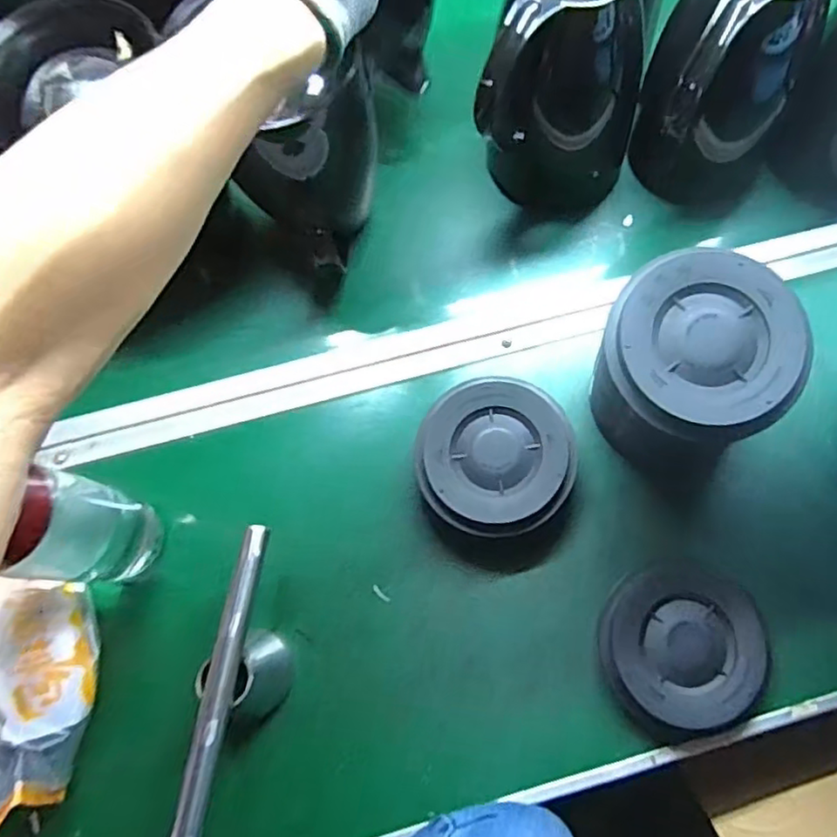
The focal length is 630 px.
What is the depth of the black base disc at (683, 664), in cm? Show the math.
Edge pixels: (683, 564), (683, 742)
True size ~ 13.0 cm
Size in pixels = 742 - 564 = 178 px
Depth = focal length * true size / size in pixels = 630 * 13.0 / 178 = 46.0 cm
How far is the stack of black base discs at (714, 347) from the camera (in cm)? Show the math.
Edge pixels: (696, 247), (696, 474)
True size ~ 16.3 cm
Size in pixels = 474 - 247 = 227 px
Depth = focal length * true size / size in pixels = 630 * 16.3 / 227 = 45.2 cm
